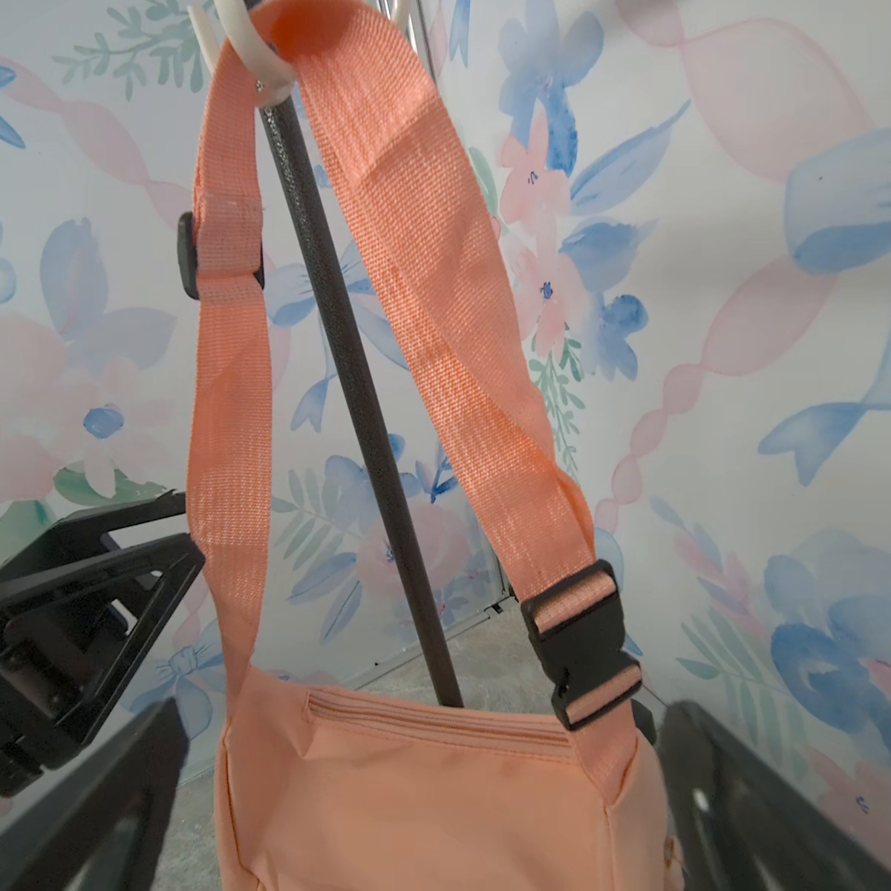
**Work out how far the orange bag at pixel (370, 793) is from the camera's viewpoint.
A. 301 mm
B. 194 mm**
A.

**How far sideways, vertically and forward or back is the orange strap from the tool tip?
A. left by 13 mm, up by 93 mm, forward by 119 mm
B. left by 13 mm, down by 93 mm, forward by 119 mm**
A.

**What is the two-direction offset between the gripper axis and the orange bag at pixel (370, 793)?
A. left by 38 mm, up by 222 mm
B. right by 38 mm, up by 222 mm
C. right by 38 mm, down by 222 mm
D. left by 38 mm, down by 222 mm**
D.

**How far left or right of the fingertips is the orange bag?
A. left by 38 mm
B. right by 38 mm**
A.

